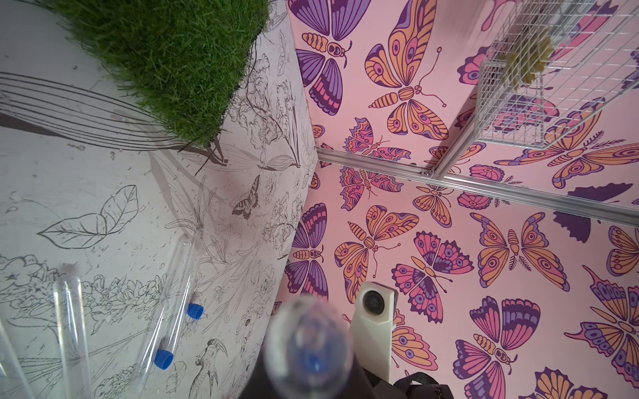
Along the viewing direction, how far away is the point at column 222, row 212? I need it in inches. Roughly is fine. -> ~13 inches
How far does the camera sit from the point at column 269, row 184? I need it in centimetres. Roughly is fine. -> ~46 centimetres
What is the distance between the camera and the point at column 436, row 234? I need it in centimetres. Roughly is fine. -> ~69 centimetres
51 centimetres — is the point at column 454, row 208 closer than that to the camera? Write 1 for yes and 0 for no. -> 0
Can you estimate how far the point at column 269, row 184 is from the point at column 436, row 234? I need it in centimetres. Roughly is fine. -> ~54 centimetres
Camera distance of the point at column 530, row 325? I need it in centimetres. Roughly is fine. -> ~58 centimetres
